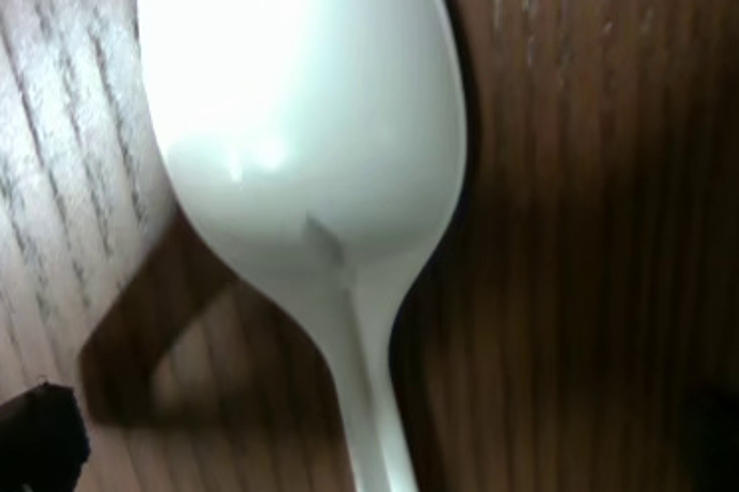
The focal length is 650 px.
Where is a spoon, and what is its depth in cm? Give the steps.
Pixel: (300, 56)
Edge pixels: (182, 208), (462, 173)
Size in the image = √((462 − 182)² + (208 − 173)²) = 282 px
True size ≈ 3.5 cm
Distance = focal length × true size ÷ size in the image = 650 × 3.5 ÷ 282 = 8.1 cm
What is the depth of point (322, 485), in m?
0.104
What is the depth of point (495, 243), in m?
0.086
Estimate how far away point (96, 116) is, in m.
0.081
